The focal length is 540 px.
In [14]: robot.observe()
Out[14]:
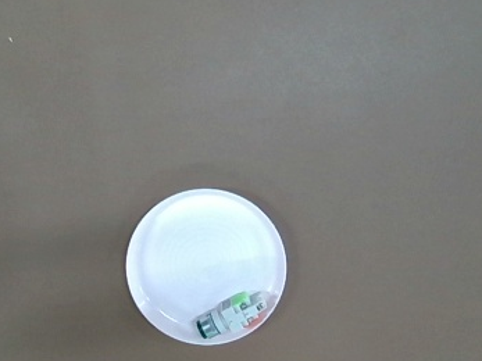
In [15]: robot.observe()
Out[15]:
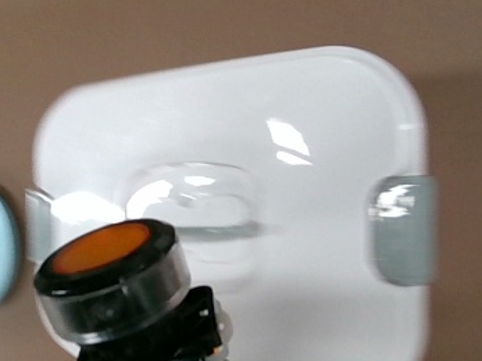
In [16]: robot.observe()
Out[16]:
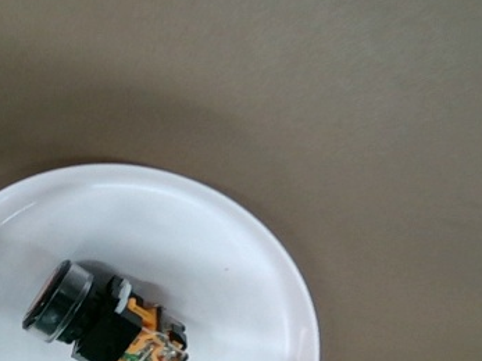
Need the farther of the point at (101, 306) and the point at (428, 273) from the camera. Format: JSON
{"answer": "point at (428, 273)"}
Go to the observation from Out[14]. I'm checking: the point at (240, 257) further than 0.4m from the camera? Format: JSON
{"answer": true}
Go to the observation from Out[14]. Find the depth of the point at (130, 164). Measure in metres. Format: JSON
{"answer_m": 0.618}
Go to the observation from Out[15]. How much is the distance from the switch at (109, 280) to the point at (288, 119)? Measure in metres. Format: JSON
{"answer_m": 0.264}
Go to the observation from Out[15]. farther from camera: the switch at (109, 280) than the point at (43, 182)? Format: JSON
{"answer": false}
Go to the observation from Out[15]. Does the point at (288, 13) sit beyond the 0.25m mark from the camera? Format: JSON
{"answer": true}
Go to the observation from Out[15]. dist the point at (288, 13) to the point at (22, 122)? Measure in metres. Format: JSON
{"answer_m": 0.385}
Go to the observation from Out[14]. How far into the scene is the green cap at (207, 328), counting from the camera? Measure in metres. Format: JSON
{"answer_m": 0.606}
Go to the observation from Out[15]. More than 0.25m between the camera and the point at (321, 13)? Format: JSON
{"answer": true}
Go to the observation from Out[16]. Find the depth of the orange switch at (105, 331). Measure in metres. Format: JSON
{"answer_m": 0.216}
